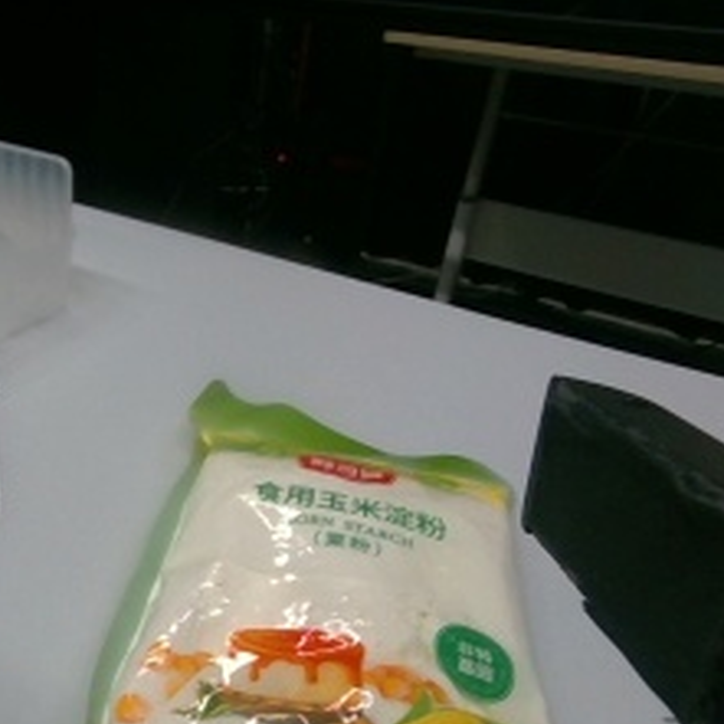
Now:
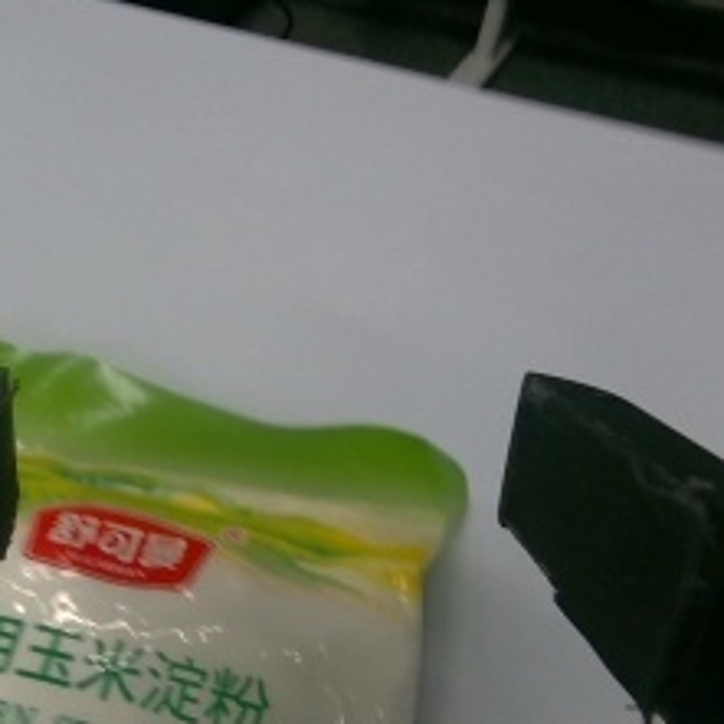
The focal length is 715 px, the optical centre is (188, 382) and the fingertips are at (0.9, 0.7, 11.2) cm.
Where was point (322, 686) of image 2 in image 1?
[474, 533]
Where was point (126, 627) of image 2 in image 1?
[366, 495]
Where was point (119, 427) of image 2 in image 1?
[317, 438]
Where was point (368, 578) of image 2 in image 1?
[481, 495]
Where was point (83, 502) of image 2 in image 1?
[321, 455]
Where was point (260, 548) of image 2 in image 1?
[421, 477]
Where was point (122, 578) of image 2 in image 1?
[356, 479]
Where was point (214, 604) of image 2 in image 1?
[407, 491]
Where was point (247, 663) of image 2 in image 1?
[433, 512]
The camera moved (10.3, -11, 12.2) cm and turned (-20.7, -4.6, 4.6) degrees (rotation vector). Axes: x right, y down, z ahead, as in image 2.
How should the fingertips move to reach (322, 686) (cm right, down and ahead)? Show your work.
Match in image 1: (474, 533)
Lens distortion: small
Without the rotation = (474, 533) rotated by (20.7, 4.6, -4.6) degrees = (543, 246)
Disparity in y = 246 - 686 = -440 px
Pixels from centre = 246 - 382 = -136 px
Depth = (focal length × move down - pixels from centre × move ahead) / disparity = (715 × (-11) - (-136) × 12.2) / (-440) = (-7865 - (-1659.2)) / (-440) = -6205.8 / (-440) = 14.1 cm
Right of the camera = (x - centre x) × depth / focal length = (322 - 188) × 14.1 / 715 = 2.6 cm
Down from the camera = (y - centre y) × depth / focal length = (686 - 382) × 14.1 / 715 = 6.0 cm
From the fingertips = (right, down, depth) - fingertips = (2.6, 6.0, 14.1) - (0.9, 0.7, 11.2) = (1.7, 5.3, 2.9) cm
Is that point where the fingertips would close? no
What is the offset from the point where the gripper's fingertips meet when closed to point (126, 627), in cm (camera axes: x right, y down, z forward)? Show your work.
Match in image 1: (366, 495)
Lens distortion: small
Without the rotation = (366, 495) rotated by (20.7, 4.6, -4.6) degrees = (430, 216)
Disparity in y = 216 - 627 = -411 px
Pixels from centre = 216 - 382 = -166 px
Depth = (focal length × move down - pixels from centre × move ahead) / disparity = (715 × (-11) - (-166) × 12.2) / (-411) = (-7865 - (-2025.2)) / (-411) = -5839.8 / (-411) = 14.2 cm
Right of the camera = (x - centre x) × depth / focal length = (126 - 188) × 14.2 / 715 = -1.2 cm
Down from the camera = (y - centre y) × depth / focal length = (627 - 382) × 14.2 / 715 = 4.9 cm
From the fingertips = (right, down, depth) - fingertips = (-1.2, 4.9, 14.2) - (0.9, 0.7, 11.2) = (-2.1, 4.2, 3.0) cm
Is that point where the fingertips would close? no
